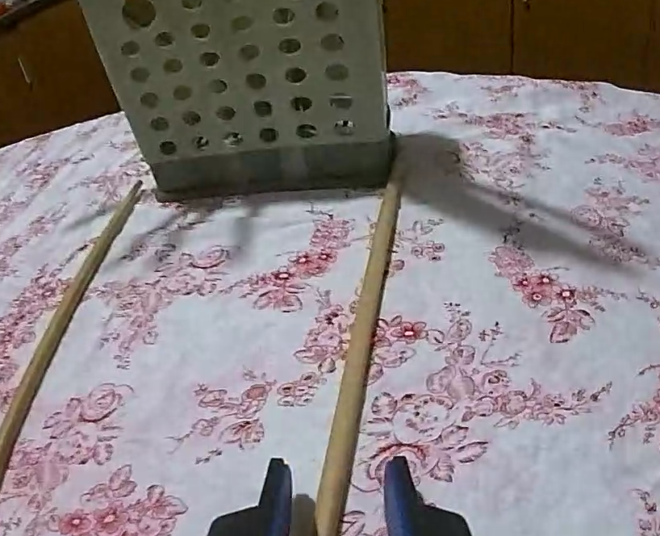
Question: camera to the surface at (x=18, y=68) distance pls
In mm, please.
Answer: 1387 millimeters.

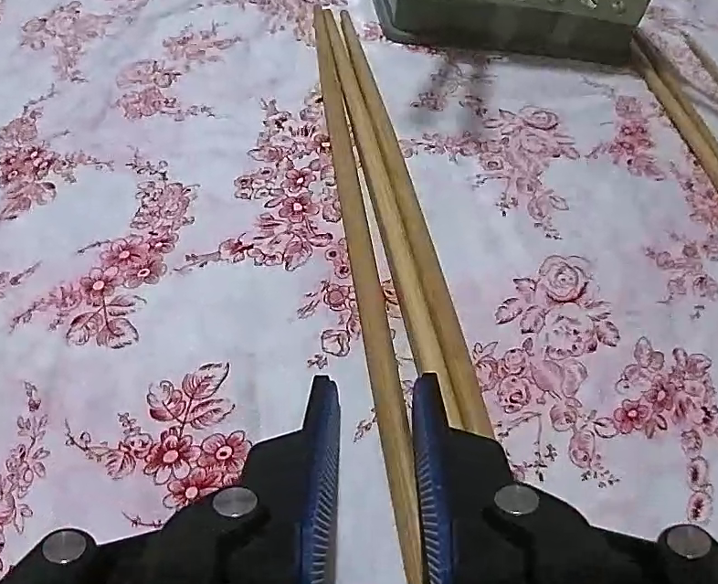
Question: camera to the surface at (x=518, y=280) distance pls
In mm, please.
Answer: 161 millimeters.

